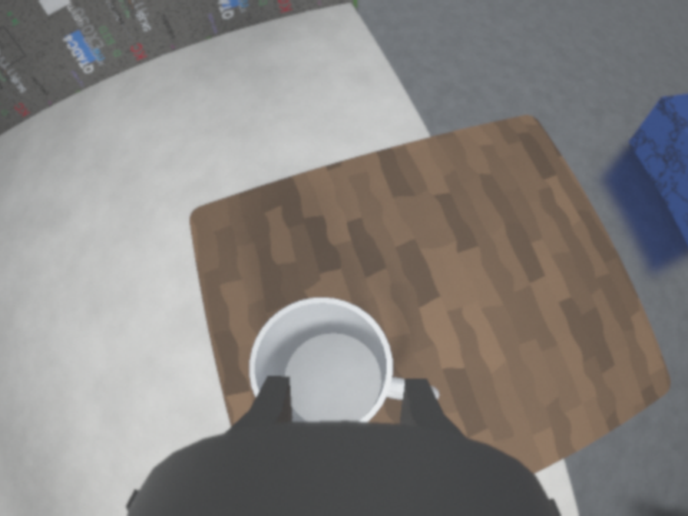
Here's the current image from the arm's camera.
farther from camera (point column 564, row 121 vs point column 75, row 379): point column 564, row 121
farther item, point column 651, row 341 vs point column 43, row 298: point column 43, row 298
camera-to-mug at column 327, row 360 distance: 32.7 cm
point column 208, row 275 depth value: 36.6 cm
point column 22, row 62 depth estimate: 40.2 cm
